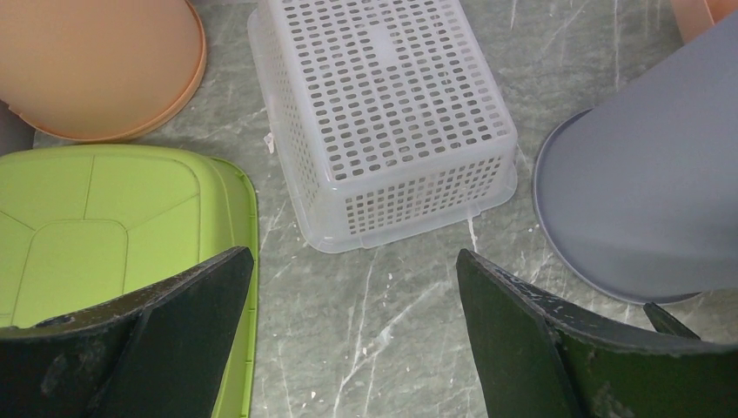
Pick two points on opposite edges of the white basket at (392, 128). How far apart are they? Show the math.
True size ≈ 25.3 cm
Edge pixels: (274, 135), (491, 74)
Apparent size = √((491 - 274)² + (135 - 74)²) = 225 px
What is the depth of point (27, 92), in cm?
36.0
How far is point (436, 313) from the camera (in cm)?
40.8
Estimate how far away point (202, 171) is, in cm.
35.7
